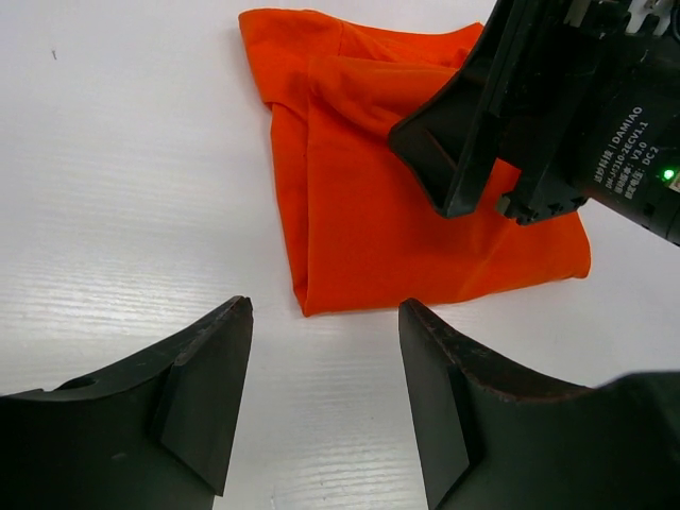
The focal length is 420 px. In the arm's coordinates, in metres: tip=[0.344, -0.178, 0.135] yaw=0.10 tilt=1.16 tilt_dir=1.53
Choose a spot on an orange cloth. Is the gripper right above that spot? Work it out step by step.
Orange cloth: at (369, 244)
Going straight down, the gripper lands at: (274, 333)
Error right in the picture ≈ 0.054 m
Error up in the picture ≈ 0.055 m
Picture right, in the arm's axes = (cos(yaw), sin(yaw)) = (cos(0.10), sin(0.10)) = (0.995, 0.100)
Picture up, in the arm's axes = (-sin(yaw), cos(yaw)) = (-0.100, 0.995)
Move = error right · picture right + error up · picture up = 0.054 · (0.995, 0.100) + 0.055 · (-0.100, 0.995) = (0.048, 0.060) m
Goal = tip + move = (0.344, -0.178) + (0.048, 0.060) = (0.392, -0.118) m
Length of the move = √(0.048² + 0.060²) = 0.077 m
Lined up (within 0.02 m)? 0.077 ≥ 0.02, so no
